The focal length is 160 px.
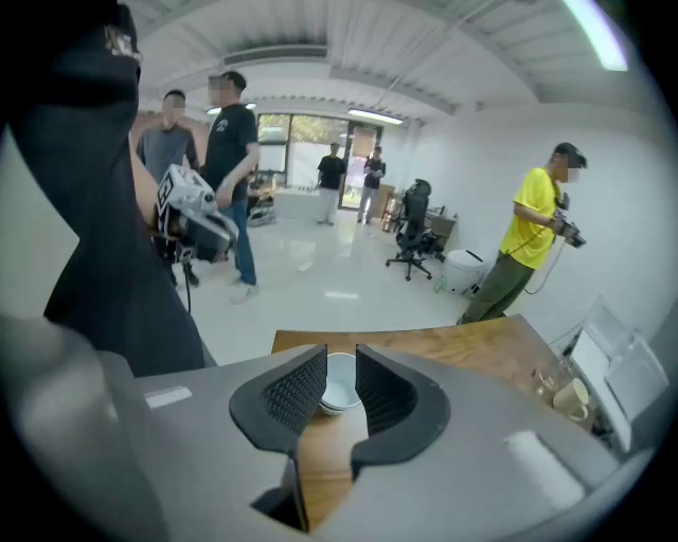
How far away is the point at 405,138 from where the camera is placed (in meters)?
3.606

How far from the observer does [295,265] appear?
1.922 m

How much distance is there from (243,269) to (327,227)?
2264 millimetres

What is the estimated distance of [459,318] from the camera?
1.479m

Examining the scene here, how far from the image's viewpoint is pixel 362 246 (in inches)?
106.45

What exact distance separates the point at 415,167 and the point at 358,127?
1.982 meters

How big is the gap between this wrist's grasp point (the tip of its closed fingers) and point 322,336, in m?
0.272

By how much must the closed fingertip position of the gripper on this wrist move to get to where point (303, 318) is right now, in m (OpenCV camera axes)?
(-0.308, 0.376, 1.180)

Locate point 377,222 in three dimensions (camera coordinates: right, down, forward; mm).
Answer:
(979, -1187, 4128)

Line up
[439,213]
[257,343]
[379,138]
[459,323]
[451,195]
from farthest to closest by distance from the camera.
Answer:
[379,138], [439,213], [451,195], [459,323], [257,343]

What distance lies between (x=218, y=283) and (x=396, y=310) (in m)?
1.851

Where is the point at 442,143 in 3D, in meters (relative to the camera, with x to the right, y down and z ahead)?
(2.115, -2.591, 2.504)

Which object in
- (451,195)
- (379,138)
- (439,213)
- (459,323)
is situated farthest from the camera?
(379,138)

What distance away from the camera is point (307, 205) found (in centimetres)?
330.5

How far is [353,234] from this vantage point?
3.103 m

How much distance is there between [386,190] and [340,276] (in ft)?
11.508

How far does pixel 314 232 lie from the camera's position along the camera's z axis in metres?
2.932

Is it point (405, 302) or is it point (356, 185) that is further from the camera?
point (356, 185)

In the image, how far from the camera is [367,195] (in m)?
3.745

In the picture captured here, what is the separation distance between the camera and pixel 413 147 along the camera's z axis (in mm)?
3529

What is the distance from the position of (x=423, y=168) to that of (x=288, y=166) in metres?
3.635

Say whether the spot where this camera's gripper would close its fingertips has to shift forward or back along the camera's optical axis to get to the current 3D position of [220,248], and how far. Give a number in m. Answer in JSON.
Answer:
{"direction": "forward", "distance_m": 0.098}

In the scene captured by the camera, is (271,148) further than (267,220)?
Yes

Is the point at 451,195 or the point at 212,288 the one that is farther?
the point at 451,195

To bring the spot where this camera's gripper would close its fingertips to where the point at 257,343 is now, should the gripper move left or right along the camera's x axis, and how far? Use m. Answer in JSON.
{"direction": "left", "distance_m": 0.590}

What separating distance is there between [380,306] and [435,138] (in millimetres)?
3864

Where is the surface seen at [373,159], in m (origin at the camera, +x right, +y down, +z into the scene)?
(0.738, -2.465, 3.206)
